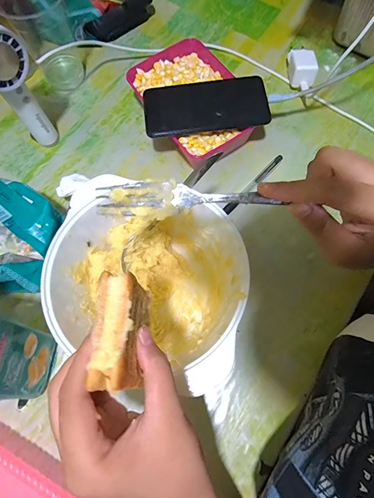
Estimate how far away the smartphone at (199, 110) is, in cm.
37.5
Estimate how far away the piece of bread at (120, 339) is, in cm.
18.3
